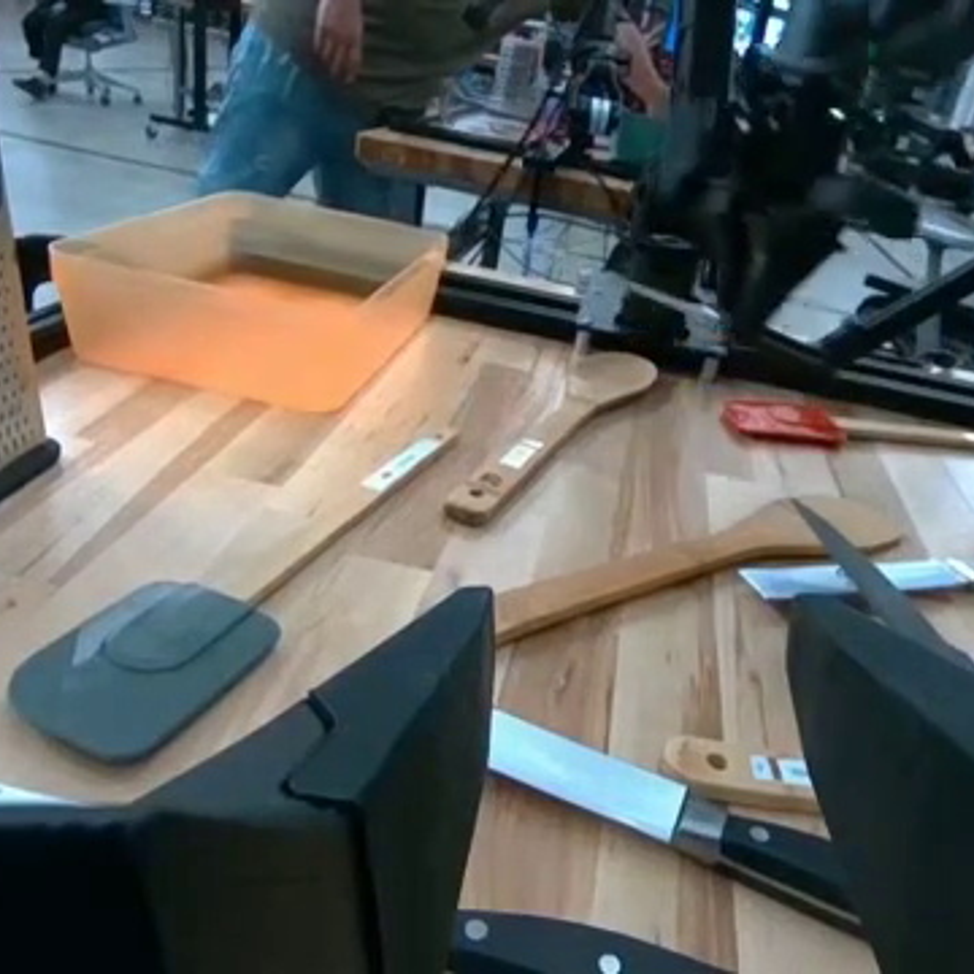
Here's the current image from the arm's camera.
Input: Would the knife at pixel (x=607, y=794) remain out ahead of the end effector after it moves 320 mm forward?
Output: no
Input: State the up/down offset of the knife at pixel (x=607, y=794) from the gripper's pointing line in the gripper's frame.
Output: down by 142 mm
